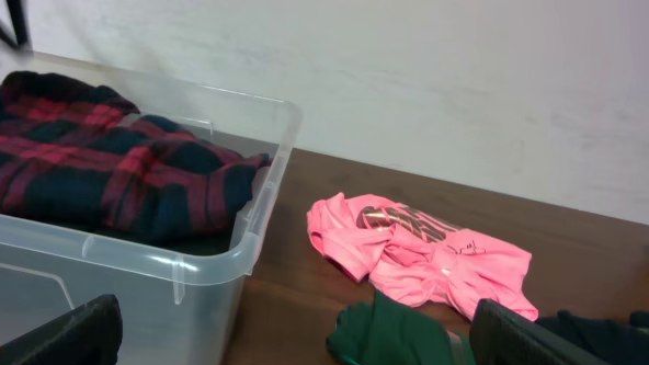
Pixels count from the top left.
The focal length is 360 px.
Determine the displacement, expressed in the gripper frame, that brings the fingertips to the green garment at (397, 349). (in cm) Reply in plain English.
Seen from the gripper's frame, the fingertips reach the green garment at (397, 349) by moving 6.8cm right, 12.1cm down and 10.2cm forward.

Determine the displacement, expressed in the gripper frame, that brings the fingertips to the black garment at (616, 341). (in cm) Reply in plain English.
Seen from the gripper's frame, the fingertips reach the black garment at (616, 341) by moving 28.3cm right, 17.5cm down and 16.1cm forward.

Which way is the container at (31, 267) from the fingertips, left or right, and how far in cm? Reply in plain English.
Taken left-right from the claw, the container is located 13.9cm left.

How big is the gap between the gripper tips and the pink shirt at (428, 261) in cm? Reply in plain English.
From the fingertips, the distance to the pink shirt comes to 28.2cm.

what depth is the container at
(in cm) Reply in plain English.
The distance between the lens and the container is 18.5cm.

